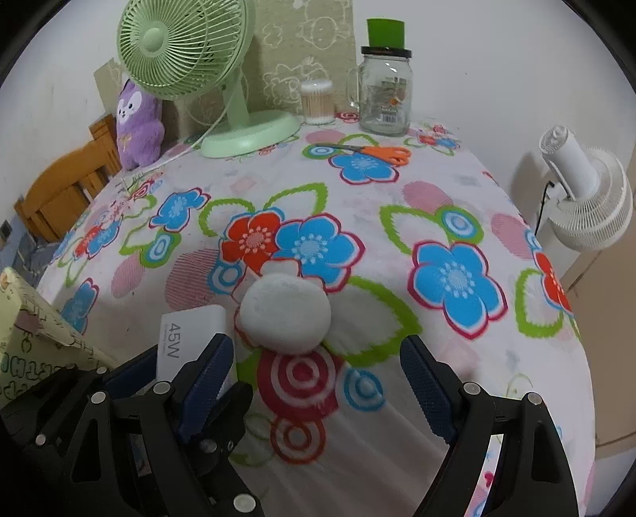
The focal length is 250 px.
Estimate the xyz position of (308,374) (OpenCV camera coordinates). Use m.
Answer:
(-0.004, 0.057, 0.130)

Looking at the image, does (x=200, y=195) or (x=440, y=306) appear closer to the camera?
(x=440, y=306)

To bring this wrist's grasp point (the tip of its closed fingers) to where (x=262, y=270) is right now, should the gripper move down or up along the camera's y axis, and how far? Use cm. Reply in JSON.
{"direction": "up", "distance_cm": 3.8}

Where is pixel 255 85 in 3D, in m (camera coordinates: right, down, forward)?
(-0.117, -0.364, 0.366)

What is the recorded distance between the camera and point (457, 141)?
308 millimetres

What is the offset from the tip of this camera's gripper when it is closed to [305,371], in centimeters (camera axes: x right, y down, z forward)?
(-0.7, 2.0, 0.2)

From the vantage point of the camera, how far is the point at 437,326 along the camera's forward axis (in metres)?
0.138

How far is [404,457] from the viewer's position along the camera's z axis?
9.4 centimetres

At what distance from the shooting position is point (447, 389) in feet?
0.229

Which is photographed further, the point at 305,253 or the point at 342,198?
the point at 342,198

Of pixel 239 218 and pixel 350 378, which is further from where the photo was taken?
pixel 239 218

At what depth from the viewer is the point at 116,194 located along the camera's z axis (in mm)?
322

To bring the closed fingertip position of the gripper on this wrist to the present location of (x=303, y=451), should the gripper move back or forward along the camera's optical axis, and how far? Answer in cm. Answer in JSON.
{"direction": "back", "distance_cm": 2.6}

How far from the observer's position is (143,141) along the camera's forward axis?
337mm

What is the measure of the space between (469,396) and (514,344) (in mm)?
102

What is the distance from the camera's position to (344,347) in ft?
0.452

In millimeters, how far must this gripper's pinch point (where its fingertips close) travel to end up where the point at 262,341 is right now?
31

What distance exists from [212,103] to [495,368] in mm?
593

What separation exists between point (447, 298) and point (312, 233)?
11.5 centimetres

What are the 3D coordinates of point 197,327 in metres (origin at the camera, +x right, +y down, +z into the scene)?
(-0.066, 0.031, 0.124)

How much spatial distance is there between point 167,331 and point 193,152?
0.366 meters

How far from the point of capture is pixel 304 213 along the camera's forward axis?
0.214m

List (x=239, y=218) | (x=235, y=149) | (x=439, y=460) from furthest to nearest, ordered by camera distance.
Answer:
(x=235, y=149)
(x=239, y=218)
(x=439, y=460)

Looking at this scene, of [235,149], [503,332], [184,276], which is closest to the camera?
[503,332]

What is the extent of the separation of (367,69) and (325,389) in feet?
1.238

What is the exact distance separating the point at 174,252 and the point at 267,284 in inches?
4.75

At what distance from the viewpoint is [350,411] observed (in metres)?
0.115
